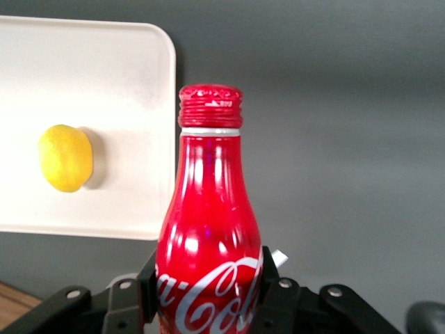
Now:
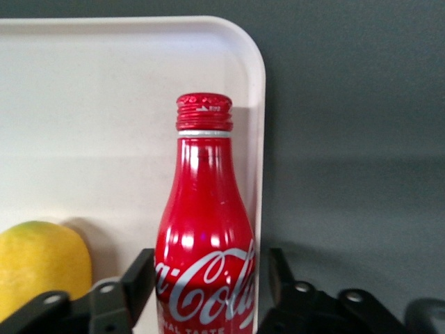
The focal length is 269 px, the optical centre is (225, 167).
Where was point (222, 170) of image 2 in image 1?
moved
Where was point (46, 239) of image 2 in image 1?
[70, 131]
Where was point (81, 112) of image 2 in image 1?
[82, 69]
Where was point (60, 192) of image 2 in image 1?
[72, 112]
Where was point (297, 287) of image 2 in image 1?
on the gripper
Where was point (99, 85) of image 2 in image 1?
[91, 54]
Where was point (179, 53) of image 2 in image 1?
[133, 39]
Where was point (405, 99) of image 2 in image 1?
[247, 68]
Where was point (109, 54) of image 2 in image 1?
[96, 38]
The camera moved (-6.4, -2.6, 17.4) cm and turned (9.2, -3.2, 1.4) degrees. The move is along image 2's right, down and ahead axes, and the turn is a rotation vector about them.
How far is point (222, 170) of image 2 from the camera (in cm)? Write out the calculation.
Same point in image 1: it moved, so can't triangulate
Estimated depth ≈ 12.9 cm
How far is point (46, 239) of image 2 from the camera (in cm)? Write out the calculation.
Same point in image 1: (70, 131)
Lens distortion: small
Without the rotation = (70, 131) rotated by (-9.2, 3.2, -1.4) degrees = (90, 178)
Shift in y = 178 - 239 = -61 px
Pixels from centre = 178 - 167 = 11 px
Depth = (focal length × move down - pixels from centre × move ahead) / shift = (269 × (-2.6) - 11 × 17.4) / (-61) = (-699.4 - 191.4) / (-61) = -890.8 / (-61) = 14.6 cm
